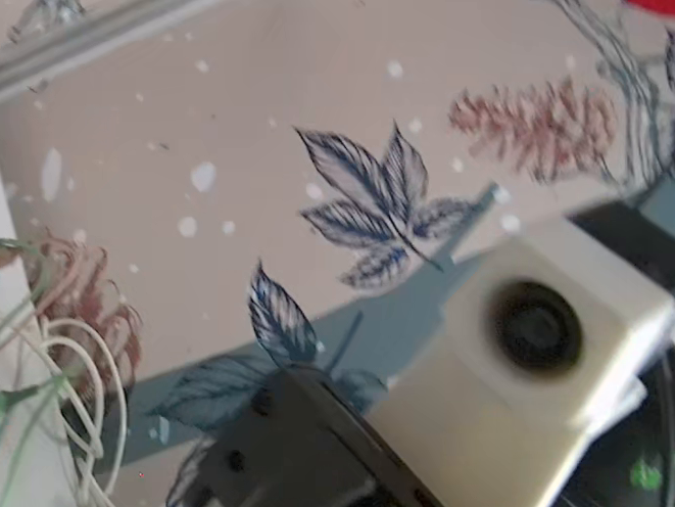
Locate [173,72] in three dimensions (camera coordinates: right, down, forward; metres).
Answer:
(-0.213, -0.217, 0.876)

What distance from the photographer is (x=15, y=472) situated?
55.4 centimetres

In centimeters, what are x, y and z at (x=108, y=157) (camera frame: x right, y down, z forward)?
(-29.4, -11.7, 85.5)

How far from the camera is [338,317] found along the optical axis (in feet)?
2.685

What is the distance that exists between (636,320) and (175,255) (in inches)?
28.46

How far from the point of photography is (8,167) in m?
0.854

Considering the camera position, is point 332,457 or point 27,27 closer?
point 332,457

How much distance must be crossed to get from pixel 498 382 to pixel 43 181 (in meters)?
0.804

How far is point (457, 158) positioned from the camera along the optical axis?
33.54 inches

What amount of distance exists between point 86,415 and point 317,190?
37.4 cm

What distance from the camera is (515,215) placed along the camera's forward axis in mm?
839

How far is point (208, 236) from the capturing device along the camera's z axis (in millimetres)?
836

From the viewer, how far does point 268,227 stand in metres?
0.838

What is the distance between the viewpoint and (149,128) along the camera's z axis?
0.862m

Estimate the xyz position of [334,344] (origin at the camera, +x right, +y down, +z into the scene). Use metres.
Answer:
(-0.010, 0.099, 0.814)

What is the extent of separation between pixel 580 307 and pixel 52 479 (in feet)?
2.031

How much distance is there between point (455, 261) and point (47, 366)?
47.2cm

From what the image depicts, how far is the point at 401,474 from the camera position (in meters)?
0.195

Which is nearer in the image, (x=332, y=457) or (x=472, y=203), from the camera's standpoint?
(x=332, y=457)

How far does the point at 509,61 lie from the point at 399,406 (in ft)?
2.370
